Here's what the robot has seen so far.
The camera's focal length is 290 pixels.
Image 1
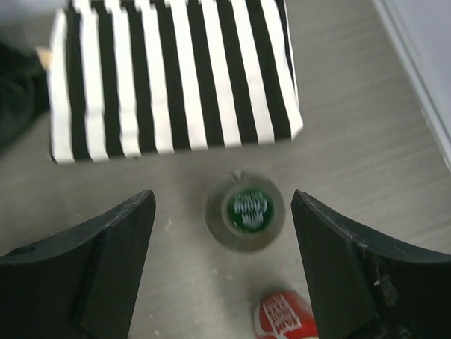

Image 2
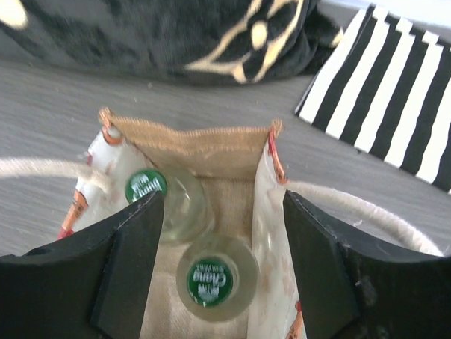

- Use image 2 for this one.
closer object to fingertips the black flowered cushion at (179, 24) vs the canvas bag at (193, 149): canvas bag
